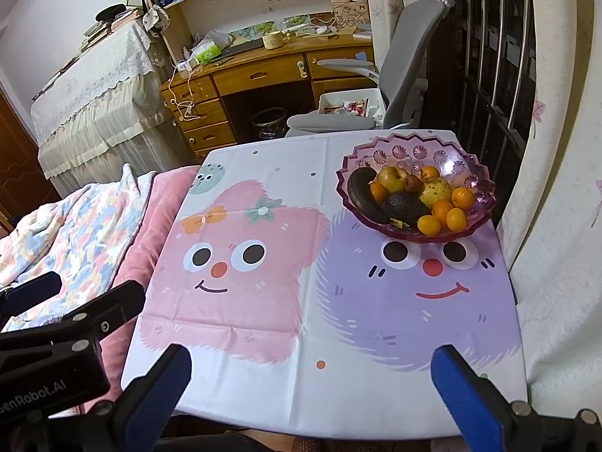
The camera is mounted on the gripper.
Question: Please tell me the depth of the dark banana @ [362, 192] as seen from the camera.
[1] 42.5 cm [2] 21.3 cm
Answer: [1] 42.5 cm

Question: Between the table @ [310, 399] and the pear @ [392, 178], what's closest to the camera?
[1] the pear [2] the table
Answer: [2] the table

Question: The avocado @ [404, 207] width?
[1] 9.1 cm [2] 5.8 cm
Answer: [2] 5.8 cm

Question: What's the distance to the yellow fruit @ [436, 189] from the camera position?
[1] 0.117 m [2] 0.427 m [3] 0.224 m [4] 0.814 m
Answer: [2] 0.427 m

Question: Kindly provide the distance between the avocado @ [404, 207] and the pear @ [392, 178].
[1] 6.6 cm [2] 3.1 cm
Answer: [1] 6.6 cm

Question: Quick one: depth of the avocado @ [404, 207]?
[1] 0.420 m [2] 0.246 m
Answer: [1] 0.420 m

